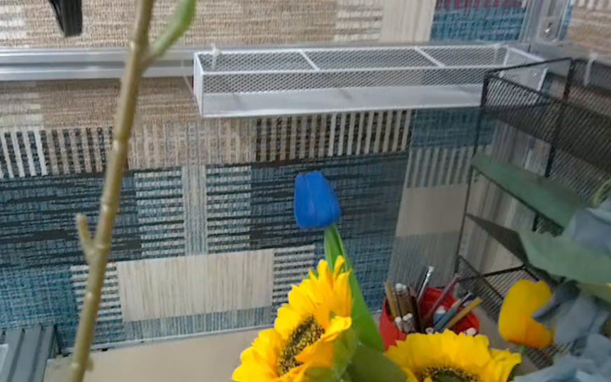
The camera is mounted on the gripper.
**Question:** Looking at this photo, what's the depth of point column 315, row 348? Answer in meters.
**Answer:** 0.240 metres

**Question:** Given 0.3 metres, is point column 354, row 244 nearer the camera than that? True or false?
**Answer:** False

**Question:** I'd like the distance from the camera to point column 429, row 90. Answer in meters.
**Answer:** 0.669 metres

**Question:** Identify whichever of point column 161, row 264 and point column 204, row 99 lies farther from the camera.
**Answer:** Point column 161, row 264

